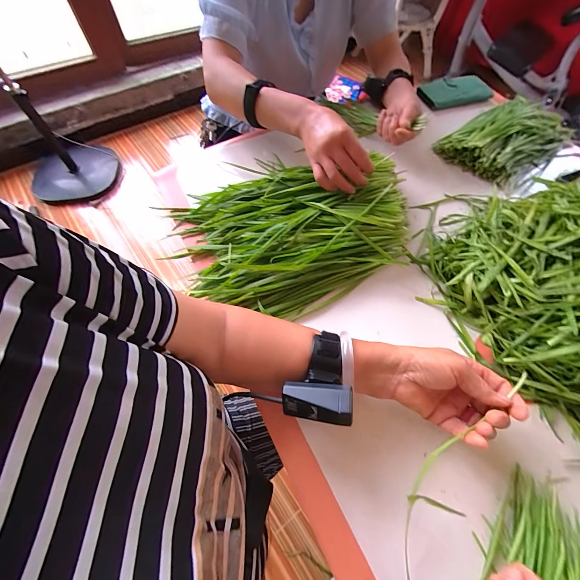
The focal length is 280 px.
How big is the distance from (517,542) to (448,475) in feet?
0.241

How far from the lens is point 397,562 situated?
269mm

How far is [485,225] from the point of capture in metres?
0.408

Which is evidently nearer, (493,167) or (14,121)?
(493,167)

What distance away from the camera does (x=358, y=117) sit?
1.867 feet

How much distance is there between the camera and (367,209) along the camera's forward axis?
0.403m

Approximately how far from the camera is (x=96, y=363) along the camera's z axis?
172 mm

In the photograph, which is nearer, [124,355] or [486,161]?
[124,355]

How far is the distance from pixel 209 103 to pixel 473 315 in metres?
0.791

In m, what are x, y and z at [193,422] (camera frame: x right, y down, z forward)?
(-0.073, 0.099, 0.209)

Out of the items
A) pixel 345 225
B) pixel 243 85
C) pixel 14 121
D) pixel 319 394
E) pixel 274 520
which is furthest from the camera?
pixel 14 121

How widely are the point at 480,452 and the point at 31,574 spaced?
1.256ft

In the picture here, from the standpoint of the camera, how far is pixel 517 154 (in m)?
0.522

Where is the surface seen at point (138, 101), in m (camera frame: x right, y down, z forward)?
(-0.872, -1.083, 1.602)

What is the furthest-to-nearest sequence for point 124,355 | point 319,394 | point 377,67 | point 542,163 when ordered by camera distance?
point 377,67
point 542,163
point 319,394
point 124,355

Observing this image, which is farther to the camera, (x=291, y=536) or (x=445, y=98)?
(x=291, y=536)

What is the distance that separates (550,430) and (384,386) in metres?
0.214

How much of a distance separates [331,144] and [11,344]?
38.2 cm

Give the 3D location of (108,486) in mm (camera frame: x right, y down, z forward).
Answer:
(-105, 113, 161)

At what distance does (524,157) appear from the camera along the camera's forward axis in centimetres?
53.4

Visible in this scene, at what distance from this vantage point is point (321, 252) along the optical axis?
0.383 meters

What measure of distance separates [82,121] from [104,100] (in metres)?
0.168

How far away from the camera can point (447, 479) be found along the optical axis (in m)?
0.303
